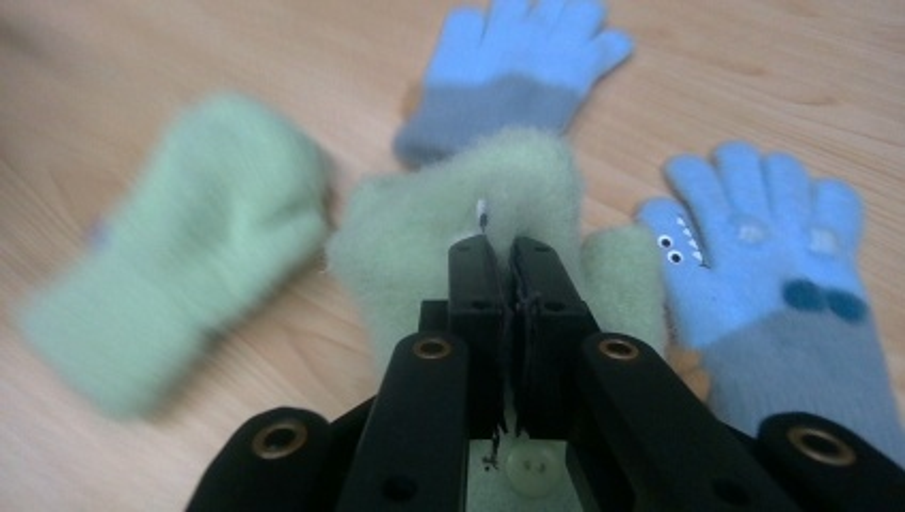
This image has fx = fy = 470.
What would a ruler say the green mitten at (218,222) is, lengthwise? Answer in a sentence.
I'd say 4.2 inches.

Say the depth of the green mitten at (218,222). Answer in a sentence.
That's 6.2 inches.

